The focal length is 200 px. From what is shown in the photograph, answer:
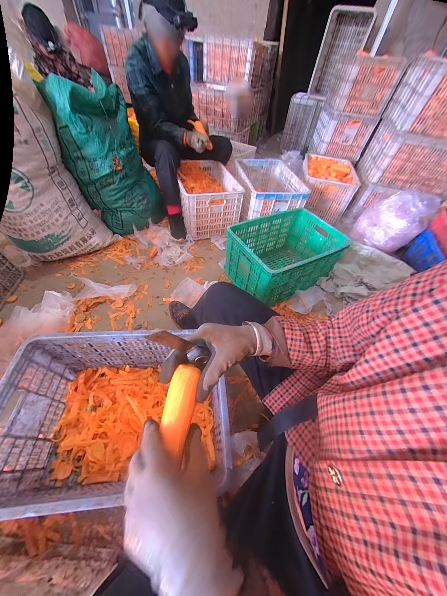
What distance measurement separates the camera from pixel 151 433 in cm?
23.4

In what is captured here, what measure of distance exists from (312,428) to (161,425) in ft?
0.725

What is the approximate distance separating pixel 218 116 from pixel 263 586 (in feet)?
8.371

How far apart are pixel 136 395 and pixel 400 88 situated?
7.008 ft

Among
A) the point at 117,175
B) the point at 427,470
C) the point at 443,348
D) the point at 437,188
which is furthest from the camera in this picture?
the point at 437,188

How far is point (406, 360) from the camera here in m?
0.187

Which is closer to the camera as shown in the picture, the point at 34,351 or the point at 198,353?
the point at 198,353

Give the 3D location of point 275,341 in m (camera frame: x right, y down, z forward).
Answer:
(0.084, 0.071, 0.321)

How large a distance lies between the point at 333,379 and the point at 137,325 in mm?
771

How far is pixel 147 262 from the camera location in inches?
42.44

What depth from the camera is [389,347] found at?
199 mm

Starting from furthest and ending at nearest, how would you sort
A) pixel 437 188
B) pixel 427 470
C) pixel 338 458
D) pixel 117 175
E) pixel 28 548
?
pixel 437 188 → pixel 117 175 → pixel 28 548 → pixel 338 458 → pixel 427 470

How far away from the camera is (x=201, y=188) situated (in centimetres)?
125.7

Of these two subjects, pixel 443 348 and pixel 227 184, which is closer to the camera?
pixel 443 348

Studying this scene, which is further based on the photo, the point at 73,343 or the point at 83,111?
the point at 83,111

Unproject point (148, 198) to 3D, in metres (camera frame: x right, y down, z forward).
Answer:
(-0.439, -0.581, 1.153)

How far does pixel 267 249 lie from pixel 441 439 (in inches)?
42.88

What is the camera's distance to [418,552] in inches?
5.27

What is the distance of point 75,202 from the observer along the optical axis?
0.964 m

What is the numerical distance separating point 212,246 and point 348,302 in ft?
2.635

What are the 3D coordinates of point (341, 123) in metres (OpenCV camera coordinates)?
(0.858, -1.270, 1.439)

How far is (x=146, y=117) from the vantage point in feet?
3.558

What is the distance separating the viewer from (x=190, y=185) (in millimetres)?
1248
